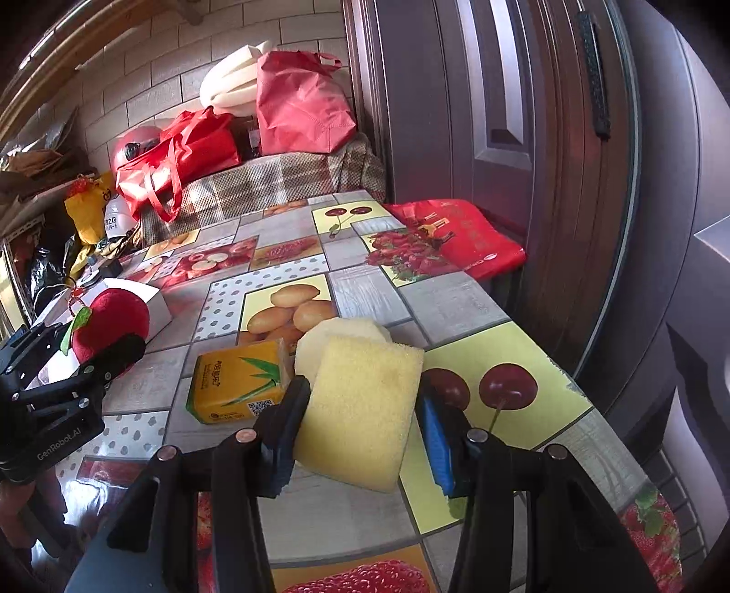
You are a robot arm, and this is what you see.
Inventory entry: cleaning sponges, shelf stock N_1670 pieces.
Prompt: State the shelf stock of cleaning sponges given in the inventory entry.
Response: The shelf stock of cleaning sponges is N_1670 pieces.

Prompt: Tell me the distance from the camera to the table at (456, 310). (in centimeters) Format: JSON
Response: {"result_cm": 23.1}

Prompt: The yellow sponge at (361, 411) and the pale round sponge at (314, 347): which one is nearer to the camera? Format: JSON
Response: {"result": "yellow sponge"}

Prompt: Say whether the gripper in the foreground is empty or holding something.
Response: holding something

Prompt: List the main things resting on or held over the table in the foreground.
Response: yellow sponge, round pale object, orange-yellow packet, red round object with a green leaf

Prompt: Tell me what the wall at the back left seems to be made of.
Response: It seems to be made of bricks or brick-like tiles.

